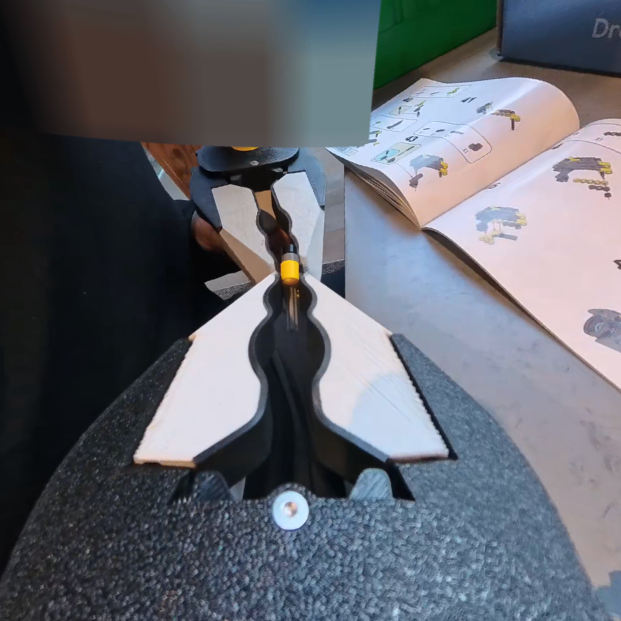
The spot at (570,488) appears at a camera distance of 13.6 centimeters.
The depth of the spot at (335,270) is 28.3 centimeters.
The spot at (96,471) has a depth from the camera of 5.9 centimeters.
